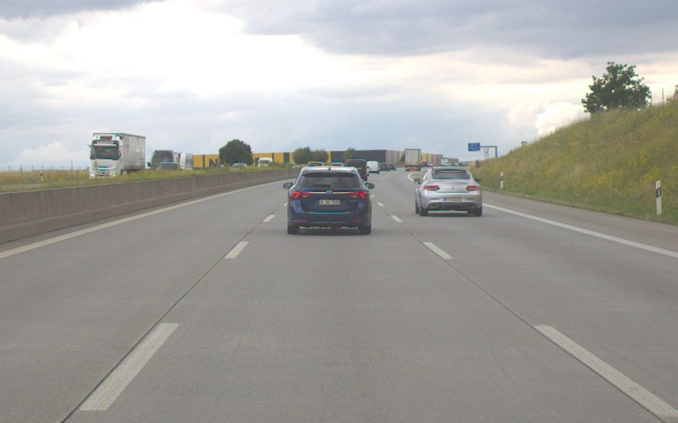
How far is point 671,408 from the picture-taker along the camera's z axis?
11238mm

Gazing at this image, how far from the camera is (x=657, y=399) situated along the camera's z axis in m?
11.6

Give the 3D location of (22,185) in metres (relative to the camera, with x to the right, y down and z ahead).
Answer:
(-6.36, -0.52, 36.48)

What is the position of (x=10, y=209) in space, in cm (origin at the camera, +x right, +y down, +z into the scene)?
(-604, -3, 3343)

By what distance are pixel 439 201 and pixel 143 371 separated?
1503 inches

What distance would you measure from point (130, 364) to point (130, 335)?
225cm

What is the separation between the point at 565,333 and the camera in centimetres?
1599

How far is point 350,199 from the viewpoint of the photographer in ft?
119

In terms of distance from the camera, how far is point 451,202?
5016 cm

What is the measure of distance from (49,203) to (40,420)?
27685mm

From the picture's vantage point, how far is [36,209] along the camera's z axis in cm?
3619

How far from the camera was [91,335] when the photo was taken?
51.1ft

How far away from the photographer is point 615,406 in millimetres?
11299

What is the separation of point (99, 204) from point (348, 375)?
3314cm

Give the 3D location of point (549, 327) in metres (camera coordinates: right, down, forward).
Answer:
(1.92, 1.05, 16.54)

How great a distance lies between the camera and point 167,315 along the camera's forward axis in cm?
1774

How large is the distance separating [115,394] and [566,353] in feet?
13.8

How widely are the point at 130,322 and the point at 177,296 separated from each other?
3.28 metres
